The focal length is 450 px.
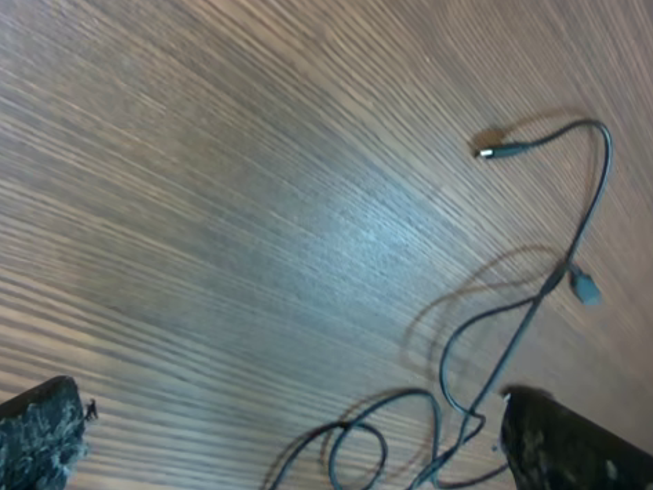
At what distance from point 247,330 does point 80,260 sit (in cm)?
8.9

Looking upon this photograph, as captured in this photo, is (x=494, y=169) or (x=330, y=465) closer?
(x=494, y=169)

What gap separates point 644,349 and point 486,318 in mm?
264

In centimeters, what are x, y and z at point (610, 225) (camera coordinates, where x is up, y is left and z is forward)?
(1.4, -20.6, 33.7)

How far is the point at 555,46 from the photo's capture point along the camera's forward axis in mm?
235

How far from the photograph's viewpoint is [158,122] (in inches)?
6.44

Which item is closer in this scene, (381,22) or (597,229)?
(381,22)

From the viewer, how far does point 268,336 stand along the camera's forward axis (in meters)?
0.236

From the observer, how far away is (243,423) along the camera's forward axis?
25.9 cm

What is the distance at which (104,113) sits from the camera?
0.154m

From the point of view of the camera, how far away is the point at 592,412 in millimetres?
490

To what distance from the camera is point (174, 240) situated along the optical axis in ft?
0.617

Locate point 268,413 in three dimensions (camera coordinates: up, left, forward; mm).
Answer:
(-100, 35, 265)

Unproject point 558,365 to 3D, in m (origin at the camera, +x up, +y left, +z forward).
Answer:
(-0.105, -0.203, 0.403)

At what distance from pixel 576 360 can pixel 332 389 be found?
259 mm

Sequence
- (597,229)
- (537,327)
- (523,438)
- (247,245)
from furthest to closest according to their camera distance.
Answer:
(537,327), (597,229), (247,245), (523,438)

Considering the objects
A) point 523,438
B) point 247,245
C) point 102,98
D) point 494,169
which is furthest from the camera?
point 494,169

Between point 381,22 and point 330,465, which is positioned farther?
point 330,465

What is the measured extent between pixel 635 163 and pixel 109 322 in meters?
0.340

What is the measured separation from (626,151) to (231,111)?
26.6cm

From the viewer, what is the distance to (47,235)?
0.163 metres

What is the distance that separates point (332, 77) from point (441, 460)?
340mm

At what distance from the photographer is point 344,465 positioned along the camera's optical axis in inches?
12.89
